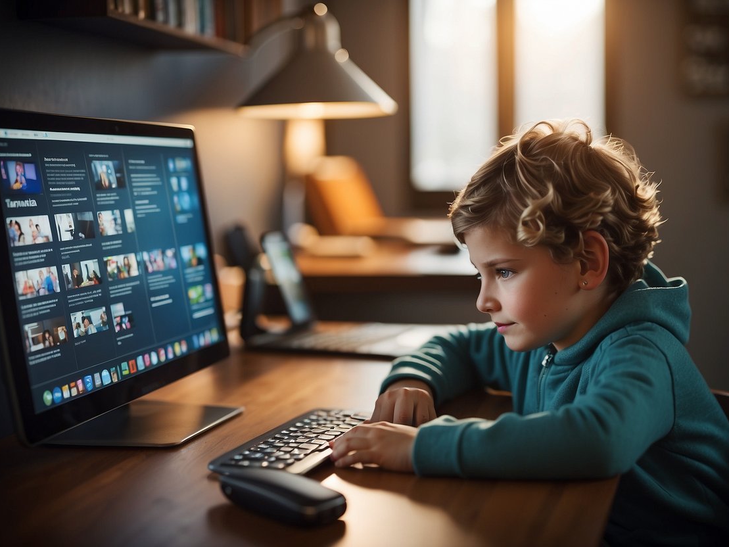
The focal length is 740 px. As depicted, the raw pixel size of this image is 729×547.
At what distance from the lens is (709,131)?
3770 mm

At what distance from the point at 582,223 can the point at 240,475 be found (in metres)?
0.55

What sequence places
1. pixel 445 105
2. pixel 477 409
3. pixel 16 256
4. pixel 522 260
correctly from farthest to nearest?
1. pixel 445 105
2. pixel 477 409
3. pixel 522 260
4. pixel 16 256

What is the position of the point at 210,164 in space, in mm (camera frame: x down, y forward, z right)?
(-305, 2086, -431)

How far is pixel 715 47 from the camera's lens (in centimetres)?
374

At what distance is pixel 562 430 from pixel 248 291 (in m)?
1.04

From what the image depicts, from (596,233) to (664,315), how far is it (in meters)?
0.15

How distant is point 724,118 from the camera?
12.3ft

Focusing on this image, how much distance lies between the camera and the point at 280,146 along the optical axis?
300cm

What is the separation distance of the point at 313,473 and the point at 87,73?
908mm

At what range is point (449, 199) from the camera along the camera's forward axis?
13.8ft

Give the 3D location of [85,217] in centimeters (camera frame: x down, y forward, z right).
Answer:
(-7, 99, -37)

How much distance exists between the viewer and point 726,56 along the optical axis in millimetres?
3727

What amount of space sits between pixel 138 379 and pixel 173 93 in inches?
37.3

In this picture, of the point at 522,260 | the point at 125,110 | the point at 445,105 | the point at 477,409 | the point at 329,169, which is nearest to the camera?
the point at 522,260

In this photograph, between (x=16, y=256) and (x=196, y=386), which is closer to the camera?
(x=16, y=256)

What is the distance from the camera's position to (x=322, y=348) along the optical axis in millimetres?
1628

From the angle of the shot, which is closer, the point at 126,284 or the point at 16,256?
the point at 16,256

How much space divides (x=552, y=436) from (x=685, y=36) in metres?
3.54

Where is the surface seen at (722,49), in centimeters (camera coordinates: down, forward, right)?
(-113, 373, 180)

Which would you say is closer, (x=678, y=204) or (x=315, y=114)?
(x=315, y=114)

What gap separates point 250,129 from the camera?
2.50m

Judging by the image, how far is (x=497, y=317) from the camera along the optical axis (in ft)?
3.48
